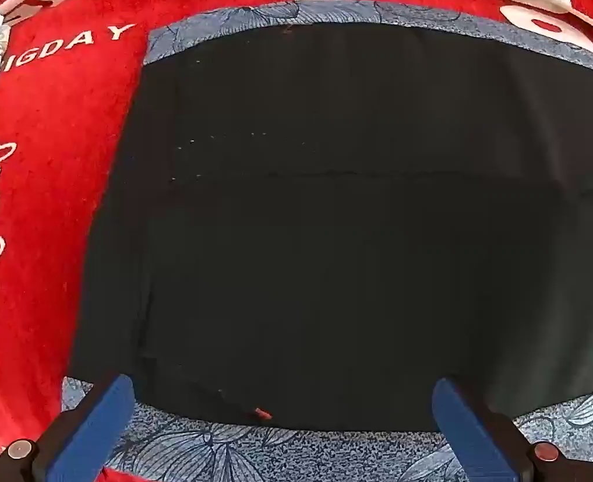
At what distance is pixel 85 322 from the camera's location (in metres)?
0.19

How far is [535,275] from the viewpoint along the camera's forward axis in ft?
0.53

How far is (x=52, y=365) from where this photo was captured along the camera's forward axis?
0.664 feet

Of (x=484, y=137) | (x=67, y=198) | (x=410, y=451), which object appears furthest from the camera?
(x=67, y=198)

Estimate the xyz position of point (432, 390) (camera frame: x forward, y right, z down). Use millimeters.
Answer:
(160, 69, 74)

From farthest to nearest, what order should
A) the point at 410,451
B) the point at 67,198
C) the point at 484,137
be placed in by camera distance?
the point at 67,198 → the point at 484,137 → the point at 410,451

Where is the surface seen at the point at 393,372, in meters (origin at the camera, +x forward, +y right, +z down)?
(0.164, 0.048, 0.064)

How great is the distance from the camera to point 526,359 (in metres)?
0.16

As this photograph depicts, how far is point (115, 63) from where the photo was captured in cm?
27.9

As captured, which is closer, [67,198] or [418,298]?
[418,298]

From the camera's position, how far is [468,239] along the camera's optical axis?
0.17m

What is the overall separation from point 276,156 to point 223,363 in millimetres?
115

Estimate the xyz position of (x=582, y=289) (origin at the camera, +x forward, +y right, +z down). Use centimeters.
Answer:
(15.8, 16.6, 2.4)

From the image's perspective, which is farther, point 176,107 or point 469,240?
point 176,107

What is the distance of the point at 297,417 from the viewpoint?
0.17 metres

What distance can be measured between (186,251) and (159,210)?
1.25 inches

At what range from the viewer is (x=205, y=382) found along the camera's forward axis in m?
0.17

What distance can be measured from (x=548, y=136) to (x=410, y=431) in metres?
0.21

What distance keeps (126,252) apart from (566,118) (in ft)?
1.06

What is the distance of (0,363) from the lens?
0.644 ft

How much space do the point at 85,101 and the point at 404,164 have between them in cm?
26.6

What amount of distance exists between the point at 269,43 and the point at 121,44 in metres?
0.17

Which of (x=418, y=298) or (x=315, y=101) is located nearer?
(x=418, y=298)
